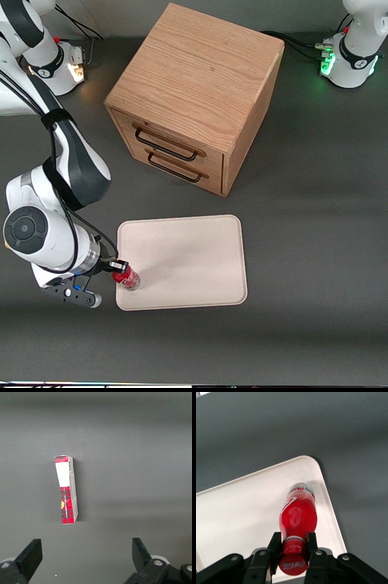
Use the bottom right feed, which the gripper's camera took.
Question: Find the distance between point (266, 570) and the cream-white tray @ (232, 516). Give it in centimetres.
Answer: 30.5 cm

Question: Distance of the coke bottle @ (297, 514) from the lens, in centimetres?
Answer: 18.1 cm

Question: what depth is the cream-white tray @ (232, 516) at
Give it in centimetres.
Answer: 37.2 cm

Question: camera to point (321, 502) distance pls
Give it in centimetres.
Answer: 33.2 cm

